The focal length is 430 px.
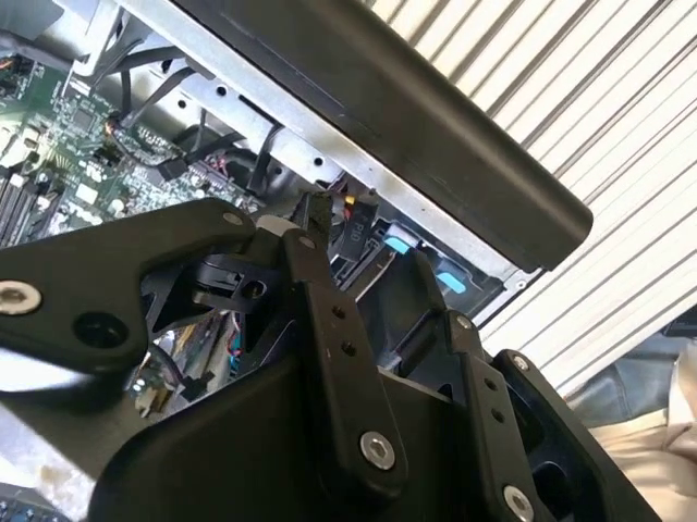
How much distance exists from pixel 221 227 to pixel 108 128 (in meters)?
0.241

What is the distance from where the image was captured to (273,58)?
14.9 cm

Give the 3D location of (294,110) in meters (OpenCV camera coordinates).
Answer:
(-0.019, -0.055, 0.158)

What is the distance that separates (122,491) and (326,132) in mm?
137

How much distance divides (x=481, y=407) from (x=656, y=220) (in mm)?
375

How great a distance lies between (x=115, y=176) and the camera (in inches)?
12.65

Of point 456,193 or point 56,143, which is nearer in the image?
point 456,193

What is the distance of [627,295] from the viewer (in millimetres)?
407

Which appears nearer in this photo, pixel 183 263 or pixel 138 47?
pixel 183 263

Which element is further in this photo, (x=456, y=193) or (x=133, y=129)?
(x=133, y=129)

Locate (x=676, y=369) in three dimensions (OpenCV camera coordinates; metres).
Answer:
(0.537, 0.178, 0.695)

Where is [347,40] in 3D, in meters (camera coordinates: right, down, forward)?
(0.000, -0.076, 0.148)

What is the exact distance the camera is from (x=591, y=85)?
315 mm

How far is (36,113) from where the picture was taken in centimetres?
29.8

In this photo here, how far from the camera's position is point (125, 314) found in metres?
0.067

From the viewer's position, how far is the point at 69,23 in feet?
0.923

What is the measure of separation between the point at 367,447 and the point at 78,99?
1.078ft

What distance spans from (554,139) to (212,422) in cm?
34.7

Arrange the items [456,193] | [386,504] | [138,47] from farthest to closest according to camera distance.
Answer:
1. [138,47]
2. [456,193]
3. [386,504]

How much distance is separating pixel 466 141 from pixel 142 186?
0.845 ft

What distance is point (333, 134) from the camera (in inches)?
6.42

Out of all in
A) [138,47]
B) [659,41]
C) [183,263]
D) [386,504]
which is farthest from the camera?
[659,41]

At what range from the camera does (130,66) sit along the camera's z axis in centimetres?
19.3
